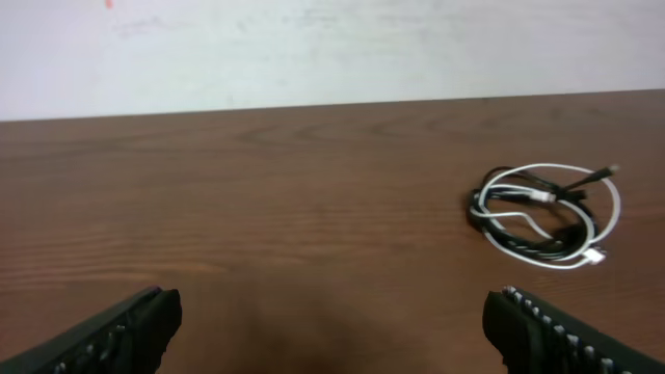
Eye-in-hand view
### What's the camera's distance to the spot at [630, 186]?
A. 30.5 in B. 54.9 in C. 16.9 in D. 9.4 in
C.

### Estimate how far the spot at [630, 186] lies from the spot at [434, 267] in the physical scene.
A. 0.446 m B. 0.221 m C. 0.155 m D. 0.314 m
D.

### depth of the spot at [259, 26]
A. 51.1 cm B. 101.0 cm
A.

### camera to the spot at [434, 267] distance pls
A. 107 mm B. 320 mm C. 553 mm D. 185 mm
B.

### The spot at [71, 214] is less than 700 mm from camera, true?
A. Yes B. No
A.

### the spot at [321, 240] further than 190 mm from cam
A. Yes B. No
A.

